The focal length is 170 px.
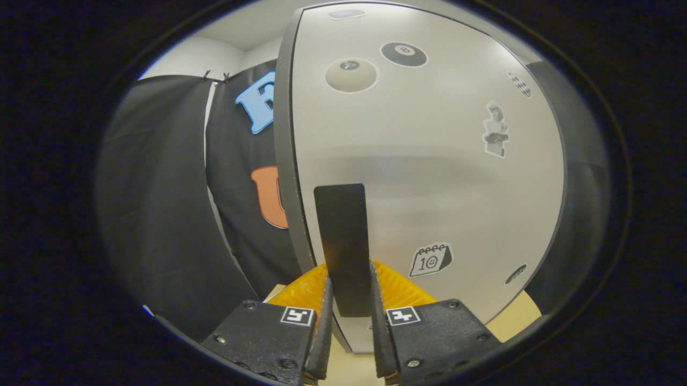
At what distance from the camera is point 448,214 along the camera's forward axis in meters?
0.148

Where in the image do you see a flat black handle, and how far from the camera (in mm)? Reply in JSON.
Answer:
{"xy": [343, 241], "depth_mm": 107}

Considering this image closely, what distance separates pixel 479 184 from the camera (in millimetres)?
140

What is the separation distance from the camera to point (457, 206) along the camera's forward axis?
14.6 centimetres

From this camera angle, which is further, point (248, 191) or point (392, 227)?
point (248, 191)

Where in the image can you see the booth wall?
[161,203]

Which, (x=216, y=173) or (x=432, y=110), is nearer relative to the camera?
(x=432, y=110)

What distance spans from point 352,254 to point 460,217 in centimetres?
12.0

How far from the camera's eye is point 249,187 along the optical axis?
0.660 metres

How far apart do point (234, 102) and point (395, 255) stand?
1.040 meters

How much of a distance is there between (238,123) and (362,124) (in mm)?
833

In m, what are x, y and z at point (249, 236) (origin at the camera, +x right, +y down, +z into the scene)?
(-0.451, 0.218, 0.671)

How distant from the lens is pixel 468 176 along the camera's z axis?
0.138m

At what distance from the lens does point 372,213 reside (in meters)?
0.151

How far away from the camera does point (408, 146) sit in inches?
5.41

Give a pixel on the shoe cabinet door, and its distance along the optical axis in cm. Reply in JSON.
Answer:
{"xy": [424, 177], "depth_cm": 14.3}

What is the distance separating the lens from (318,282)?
0.101m

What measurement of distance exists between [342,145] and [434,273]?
190 millimetres

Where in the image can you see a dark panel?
(585, 203)

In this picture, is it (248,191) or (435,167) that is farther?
(248,191)

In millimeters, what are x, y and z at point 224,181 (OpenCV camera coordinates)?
(-583, -73, 657)
